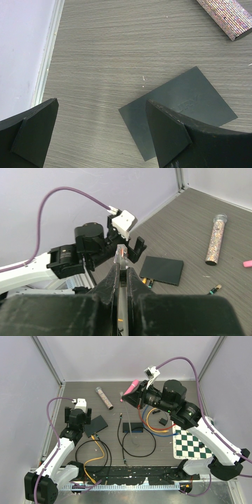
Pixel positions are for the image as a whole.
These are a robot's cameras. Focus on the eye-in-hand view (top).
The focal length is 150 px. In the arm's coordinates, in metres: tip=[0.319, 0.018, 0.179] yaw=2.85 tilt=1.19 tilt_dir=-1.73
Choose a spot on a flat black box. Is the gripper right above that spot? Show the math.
Flat black box: at (179, 108)
Going straight down, the gripper lands at: (126, 116)
Offset right in the picture ≈ 0.090 m
Offset up in the picture ≈ 0.009 m
Picture right, in the arm's axes = (cos(yaw), sin(yaw)) = (cos(2.85), sin(2.85)) = (-0.958, 0.287)
Picture up, in the arm's axes = (-sin(yaw), cos(yaw)) = (-0.287, -0.958)
Move = offset right · picture right + offset up · picture up = 0.090 · (-0.958, 0.287) + 0.009 · (-0.287, -0.958) = (-0.089, 0.017) m
New position = tip + move = (0.319, 0.018) + (-0.089, 0.017) = (0.230, 0.035) m
Distance to move = √((-0.089)² + 0.017²) = 0.091 m
Lined up (within 0.02 m)? 0.091 ≥ 0.02, so no
